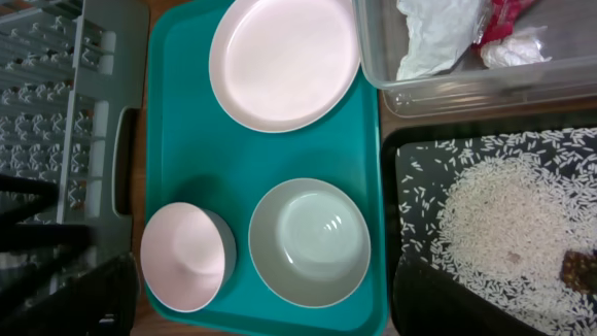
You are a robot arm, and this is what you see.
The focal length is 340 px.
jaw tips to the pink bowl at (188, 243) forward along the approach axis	0.260 m
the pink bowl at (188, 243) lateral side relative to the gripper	left
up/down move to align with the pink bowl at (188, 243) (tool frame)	down by 0.211 m
